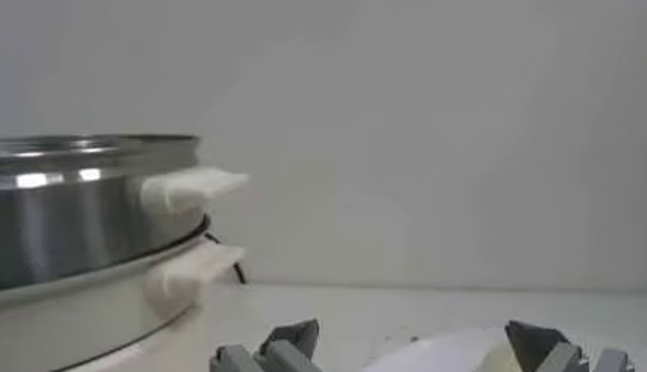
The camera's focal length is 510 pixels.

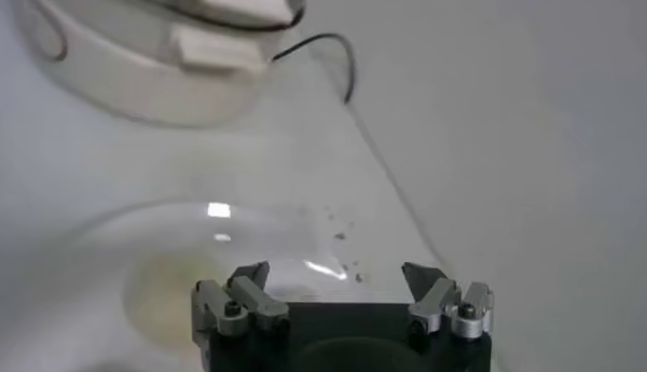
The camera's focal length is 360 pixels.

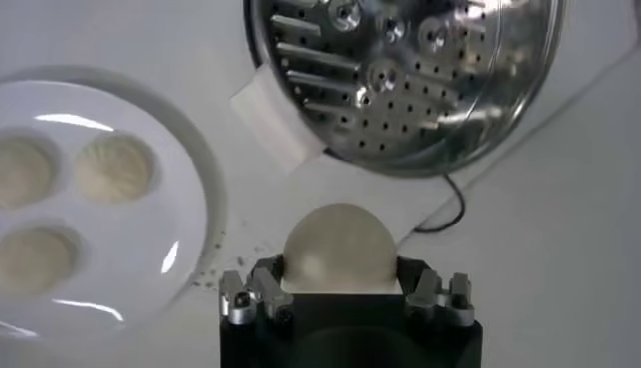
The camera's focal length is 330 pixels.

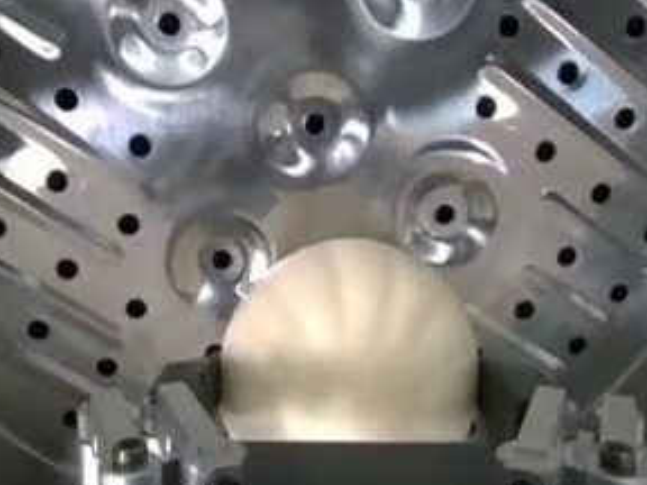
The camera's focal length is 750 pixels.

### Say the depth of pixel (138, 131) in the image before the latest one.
40.7 centimetres

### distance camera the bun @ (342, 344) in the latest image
22.4 centimetres

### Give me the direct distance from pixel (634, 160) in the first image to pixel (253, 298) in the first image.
50.5 centimetres

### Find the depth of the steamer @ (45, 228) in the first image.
30.2 centimetres

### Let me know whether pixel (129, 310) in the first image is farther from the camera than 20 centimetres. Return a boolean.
true

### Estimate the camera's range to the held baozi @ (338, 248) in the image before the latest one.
22.3 centimetres

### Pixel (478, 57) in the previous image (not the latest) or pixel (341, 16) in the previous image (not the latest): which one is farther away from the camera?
pixel (478, 57) in the previous image (not the latest)

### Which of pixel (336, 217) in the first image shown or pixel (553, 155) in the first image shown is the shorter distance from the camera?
pixel (553, 155) in the first image shown

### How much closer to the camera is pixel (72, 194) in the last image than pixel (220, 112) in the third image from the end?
20.8 centimetres

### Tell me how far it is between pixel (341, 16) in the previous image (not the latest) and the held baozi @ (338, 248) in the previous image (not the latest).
23.3 centimetres

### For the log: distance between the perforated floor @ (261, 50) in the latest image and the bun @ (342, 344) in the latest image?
9.0 centimetres

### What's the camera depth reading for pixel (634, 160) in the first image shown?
56.1 centimetres

